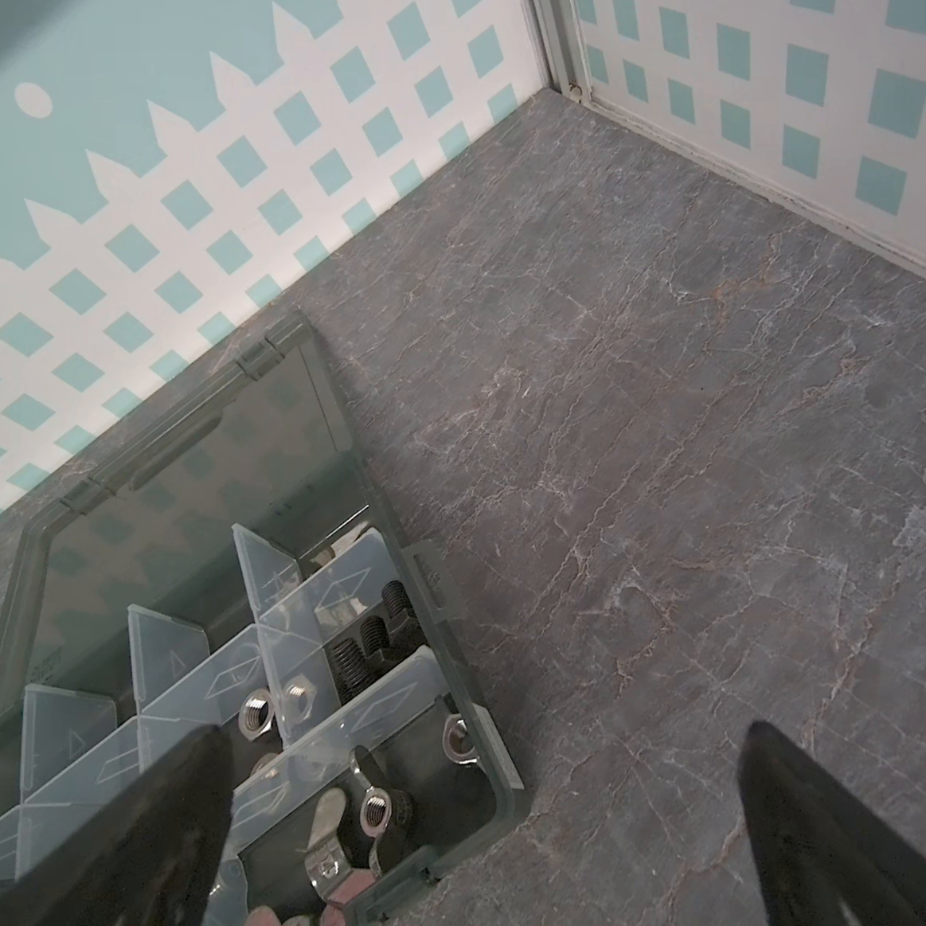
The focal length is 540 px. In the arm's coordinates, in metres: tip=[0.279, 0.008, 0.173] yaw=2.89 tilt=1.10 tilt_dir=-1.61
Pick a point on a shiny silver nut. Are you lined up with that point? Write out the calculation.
Shiny silver nut: at (256, 714)
Going straight down, the gripper lands at: (634, 804)
Offset right in the picture: about -0.197 m
Offset up in the picture: about 0.045 m
Picture right, in the arm's axes = (cos(yaw), sin(yaw)) = (cos(2.89), sin(2.89)) = (-0.969, 0.249)
Picture up, in the arm's axes = (-sin(yaw), cos(yaw)) = (-0.249, -0.969)
Move = offset right * picture right + offset up * picture up = -0.197 * (-0.969, 0.249) + 0.045 * (-0.249, -0.969) = (0.180, -0.093) m
Target = tip + move = (0.279, 0.008) + (0.180, -0.093) = (0.459, -0.085) m
Length of the move = sqrt(0.180^2 + (-0.093)^2) = 0.203 m
Lined up (within 0.02 m)? 0.203 >= 0.02, so no
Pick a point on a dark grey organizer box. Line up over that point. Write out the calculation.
Dark grey organizer box: at (172, 605)
Going straight down, the gripper lands at: (634, 804)
Offset right in the picture: about -0.249 m
Offset up in the picture: about 0.101 m
Picture right, in the arm's axes = (cos(yaw), sin(yaw)) = (cos(2.89), sin(2.89)) = (-0.969, 0.249)
Picture up, in the arm's axes = (-sin(yaw), cos(yaw)) = (-0.249, -0.969)
Move = offset right * picture right + offset up * picture up = -0.249 * (-0.969, 0.249) + 0.101 * (-0.249, -0.969) = (0.216, -0.160) m
Target = tip + move = (0.279, 0.008) + (0.216, -0.160) = (0.495, -0.152) m
Length of the move = sqrt(0.216^2 + (-0.160)^2) = 0.269 m
Lined up to begin with (within 0.02 m)? 0.269 >= 0.02, so no
